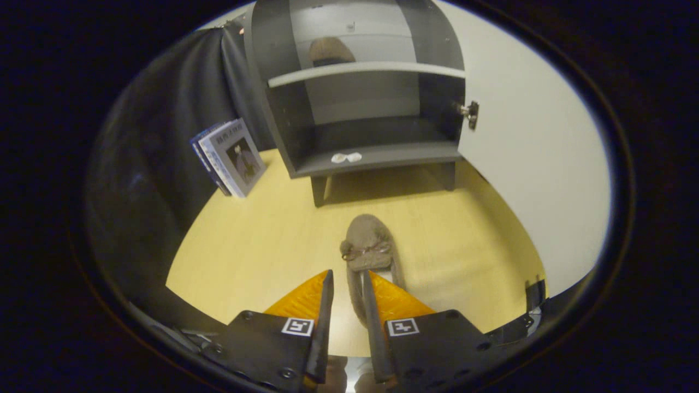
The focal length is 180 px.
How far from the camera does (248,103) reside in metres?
0.598

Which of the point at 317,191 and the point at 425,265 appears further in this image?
the point at 317,191

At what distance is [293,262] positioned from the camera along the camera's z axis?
242 mm

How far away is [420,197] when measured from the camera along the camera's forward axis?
292 millimetres

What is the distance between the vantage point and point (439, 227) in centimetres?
24.5

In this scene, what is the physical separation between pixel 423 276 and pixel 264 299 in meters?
0.225

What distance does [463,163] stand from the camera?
1.122 feet

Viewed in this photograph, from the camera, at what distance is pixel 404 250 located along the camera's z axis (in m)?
0.229

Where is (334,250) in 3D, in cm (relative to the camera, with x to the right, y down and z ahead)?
(-2.8, 7.8, 25.0)

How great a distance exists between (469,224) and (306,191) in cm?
31.0

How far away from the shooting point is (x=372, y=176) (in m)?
0.354

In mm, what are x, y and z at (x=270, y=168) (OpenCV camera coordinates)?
(-232, -112, 450)

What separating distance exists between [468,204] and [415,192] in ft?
0.328

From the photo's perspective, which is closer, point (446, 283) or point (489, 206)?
point (446, 283)

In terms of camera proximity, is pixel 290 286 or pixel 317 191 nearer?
pixel 290 286

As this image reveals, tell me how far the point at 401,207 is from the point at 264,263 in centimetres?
24.6

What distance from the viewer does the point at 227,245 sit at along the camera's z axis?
0.278 meters

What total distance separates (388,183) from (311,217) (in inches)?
6.28

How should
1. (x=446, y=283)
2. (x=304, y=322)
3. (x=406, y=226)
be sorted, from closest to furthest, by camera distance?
(x=304, y=322) < (x=446, y=283) < (x=406, y=226)

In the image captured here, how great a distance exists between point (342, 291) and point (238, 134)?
1.481 ft

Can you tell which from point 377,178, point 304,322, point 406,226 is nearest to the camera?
point 304,322

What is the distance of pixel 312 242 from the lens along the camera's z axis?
0.265 meters

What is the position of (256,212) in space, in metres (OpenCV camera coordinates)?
(-0.201, 0.021, 0.332)
